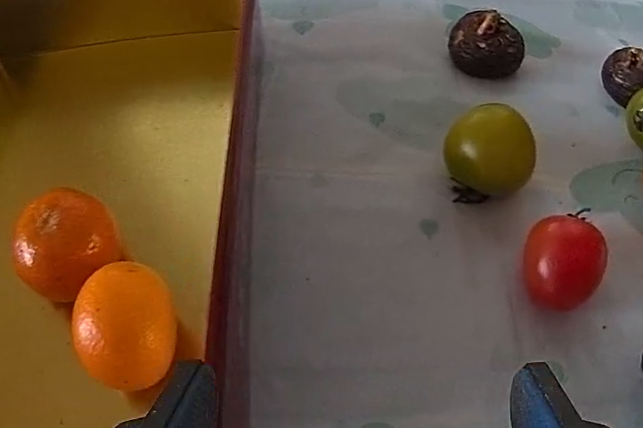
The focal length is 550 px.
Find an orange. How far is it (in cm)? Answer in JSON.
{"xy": [64, 235], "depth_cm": 16.9}
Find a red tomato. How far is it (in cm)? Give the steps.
Pixel: (564, 254)
Edge pixels: (565, 215), (565, 310)
Size in pixels = 310 - 215 = 95 px
Actual size ≈ 3.3 cm
Depth = focal length · actual size / size in pixels = 550 · 3.3 / 95 = 19.1 cm
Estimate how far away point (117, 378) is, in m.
0.154
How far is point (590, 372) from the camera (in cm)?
18.1
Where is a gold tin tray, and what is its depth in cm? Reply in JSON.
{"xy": [109, 82], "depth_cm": 25.4}
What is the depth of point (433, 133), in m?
0.241
